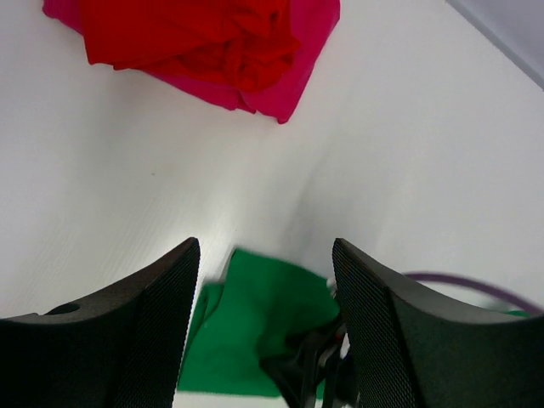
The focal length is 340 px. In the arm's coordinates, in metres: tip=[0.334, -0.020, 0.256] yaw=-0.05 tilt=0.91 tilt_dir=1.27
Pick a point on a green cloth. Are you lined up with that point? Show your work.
Green cloth: pixel (270, 299)
Where the gripper would land, going straight down: (202, 221)
Error right in the picture ≈ 0.079 m
Error up in the picture ≈ -0.095 m
Picture right, in the arm's axes = (cos(yaw), sin(yaw)) = (cos(-0.05), sin(-0.05)) = (0.999, -0.050)
Picture up, in the arm's axes = (-sin(yaw), cos(yaw)) = (0.050, 0.999)
Move = error right * picture right + error up * picture up = 0.079 * (0.999, -0.050) + (-0.095) * (0.050, 0.999) = (0.074, -0.099) m
New position = tip + move = (0.334, -0.020) + (0.074, -0.099) = (0.408, -0.119) m
Length of the move = sqrt(0.074^2 + (-0.099)^2) = 0.124 m
Lined up (within 0.02 m)? 0.124 >= 0.02, so no
